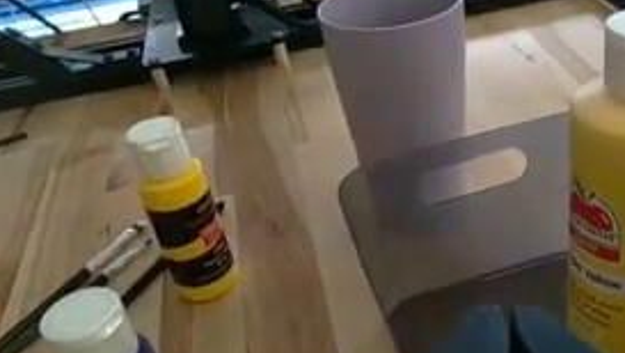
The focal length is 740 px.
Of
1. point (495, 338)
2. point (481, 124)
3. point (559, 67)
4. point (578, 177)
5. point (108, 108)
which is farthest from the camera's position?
point (108, 108)

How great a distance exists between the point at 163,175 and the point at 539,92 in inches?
11.89

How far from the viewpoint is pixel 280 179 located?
1.680ft

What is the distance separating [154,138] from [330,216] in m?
0.130

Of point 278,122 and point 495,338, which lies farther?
point 278,122

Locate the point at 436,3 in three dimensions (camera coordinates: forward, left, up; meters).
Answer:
(0.408, -0.069, 0.095)

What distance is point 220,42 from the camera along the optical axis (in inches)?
26.89

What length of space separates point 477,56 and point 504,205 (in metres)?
0.284

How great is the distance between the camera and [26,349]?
418 millimetres

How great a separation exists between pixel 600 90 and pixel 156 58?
49.9 cm

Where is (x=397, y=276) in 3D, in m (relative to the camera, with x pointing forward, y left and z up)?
(0.377, -0.044, -0.051)

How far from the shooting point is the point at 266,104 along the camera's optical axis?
0.617 metres

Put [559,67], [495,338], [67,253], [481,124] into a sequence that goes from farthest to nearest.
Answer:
[559,67] > [481,124] > [67,253] > [495,338]

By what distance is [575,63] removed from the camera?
1.895 feet

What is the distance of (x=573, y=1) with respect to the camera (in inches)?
27.20

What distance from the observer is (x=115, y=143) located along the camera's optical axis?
0.605 metres

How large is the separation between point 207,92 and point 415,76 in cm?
31.4

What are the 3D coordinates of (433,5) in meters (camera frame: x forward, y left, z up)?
(0.409, -0.068, 0.094)

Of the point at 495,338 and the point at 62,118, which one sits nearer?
the point at 495,338

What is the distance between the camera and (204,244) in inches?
15.83

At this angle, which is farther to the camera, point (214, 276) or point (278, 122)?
point (278, 122)

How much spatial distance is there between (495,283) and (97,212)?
0.278 meters

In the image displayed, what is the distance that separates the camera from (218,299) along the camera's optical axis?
419 mm
